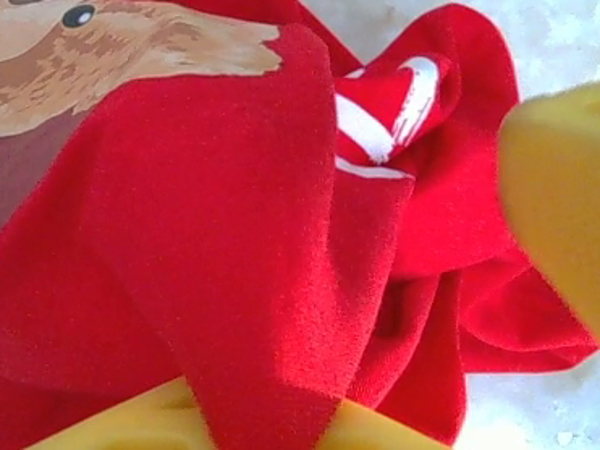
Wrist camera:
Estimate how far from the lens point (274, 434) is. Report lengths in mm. 70 millimetres
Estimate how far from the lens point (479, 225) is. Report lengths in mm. 189 millimetres
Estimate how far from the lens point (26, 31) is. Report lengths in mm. 165 millimetres
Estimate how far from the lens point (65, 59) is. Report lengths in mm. 153 millimetres
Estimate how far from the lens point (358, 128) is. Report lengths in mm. 176 millimetres
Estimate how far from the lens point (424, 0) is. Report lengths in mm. 323 millimetres
